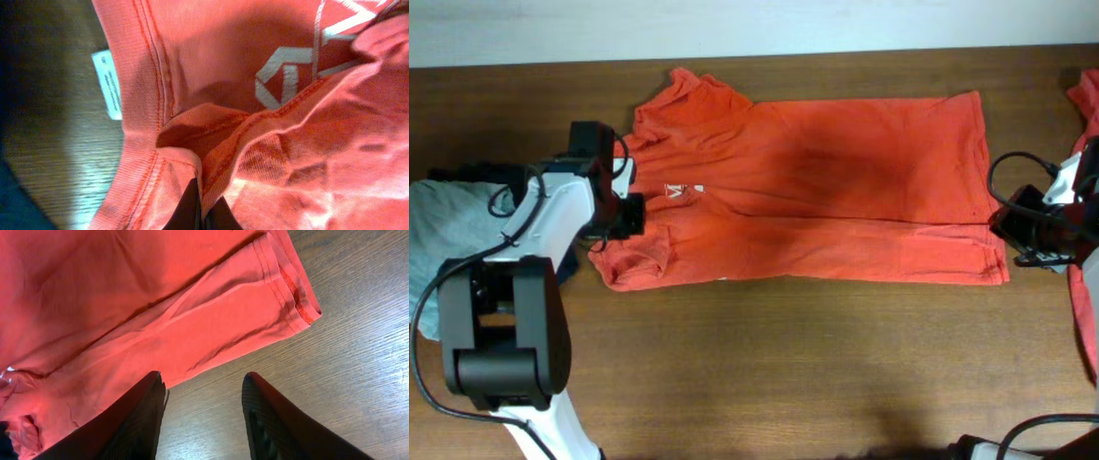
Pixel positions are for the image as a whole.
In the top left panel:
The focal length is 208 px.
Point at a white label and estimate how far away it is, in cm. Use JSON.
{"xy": [106, 83], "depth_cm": 10.3}
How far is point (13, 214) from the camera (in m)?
0.111
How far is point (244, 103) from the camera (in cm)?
11.0
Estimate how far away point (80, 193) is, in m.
0.119
